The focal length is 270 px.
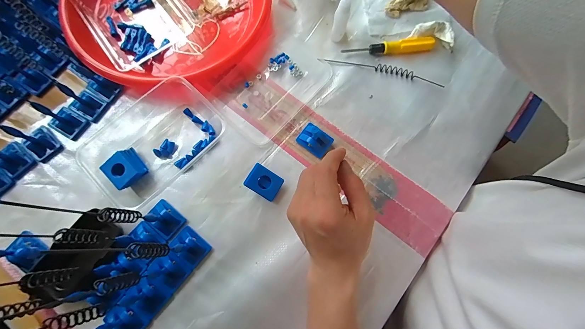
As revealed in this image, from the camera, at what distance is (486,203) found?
0.31 meters

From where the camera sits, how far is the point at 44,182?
0.36 metres

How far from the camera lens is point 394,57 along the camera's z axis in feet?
1.36

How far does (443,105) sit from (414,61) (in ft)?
0.27

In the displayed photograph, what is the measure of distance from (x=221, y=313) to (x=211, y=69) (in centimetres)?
33.6

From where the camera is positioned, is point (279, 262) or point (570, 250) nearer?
point (570, 250)

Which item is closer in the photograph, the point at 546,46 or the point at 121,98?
the point at 546,46

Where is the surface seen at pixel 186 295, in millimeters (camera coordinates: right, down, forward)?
(-129, 159, 322)

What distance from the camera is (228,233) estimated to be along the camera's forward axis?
339 mm

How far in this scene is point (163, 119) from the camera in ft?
1.25

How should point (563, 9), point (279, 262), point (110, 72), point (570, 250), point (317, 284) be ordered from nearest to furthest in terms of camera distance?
1. point (563, 9)
2. point (570, 250)
3. point (317, 284)
4. point (279, 262)
5. point (110, 72)

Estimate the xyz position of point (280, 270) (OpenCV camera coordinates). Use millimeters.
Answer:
(-15, 130, 326)

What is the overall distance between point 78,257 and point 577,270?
0.44 metres

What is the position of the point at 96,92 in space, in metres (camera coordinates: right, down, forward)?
(-0.281, -0.103, 0.379)

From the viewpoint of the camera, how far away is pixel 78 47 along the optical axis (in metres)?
0.37

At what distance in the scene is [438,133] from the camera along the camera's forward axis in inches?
15.30

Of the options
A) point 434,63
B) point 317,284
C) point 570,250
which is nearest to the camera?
point 570,250

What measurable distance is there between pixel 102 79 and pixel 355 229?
1.297ft

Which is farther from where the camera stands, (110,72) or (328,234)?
(110,72)

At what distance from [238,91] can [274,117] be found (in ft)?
0.23

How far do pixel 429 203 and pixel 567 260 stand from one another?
0.18 meters

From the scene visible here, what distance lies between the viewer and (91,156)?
36.5cm

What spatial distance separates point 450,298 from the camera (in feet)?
0.88
